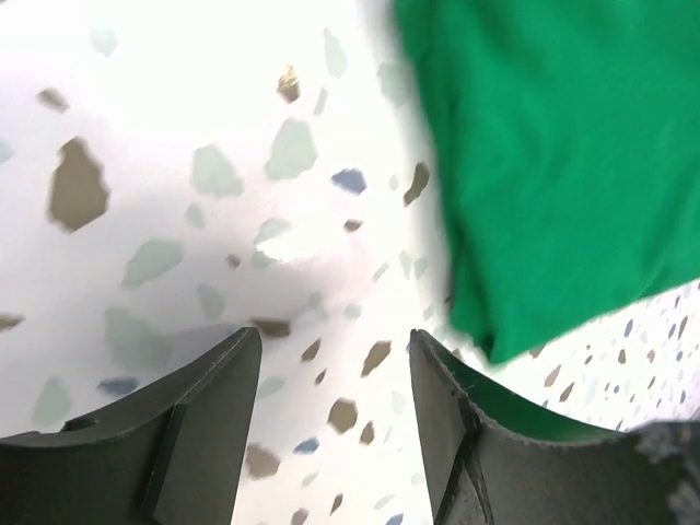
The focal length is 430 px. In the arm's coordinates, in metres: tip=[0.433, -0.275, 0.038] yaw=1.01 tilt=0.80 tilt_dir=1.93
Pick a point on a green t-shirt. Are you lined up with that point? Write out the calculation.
Green t-shirt: at (523, 130)
Where the gripper would land, going straight down: (300, 314)
Offset right in the image ≈ 0.085 m
Offset up in the image ≈ 0.073 m
Image right, in the arm's axes = (cos(yaw), sin(yaw)) = (cos(1.01), sin(1.01)) = (0.532, 0.847)
Image up, in the arm's axes = (-sin(yaw), cos(yaw)) = (-0.847, 0.532)
Move = offset right × image right + offset up × image up = 0.085 × (0.532, 0.847) + 0.073 × (-0.847, 0.532) = (-0.017, 0.111) m
New position = tip + move = (0.433, -0.275) + (-0.017, 0.111) = (0.416, -0.164) m
Distance to move = √((-0.017)² + 0.111²) = 0.112 m
Lined up (within 0.02 m)? 0.112 ≥ 0.02, so no
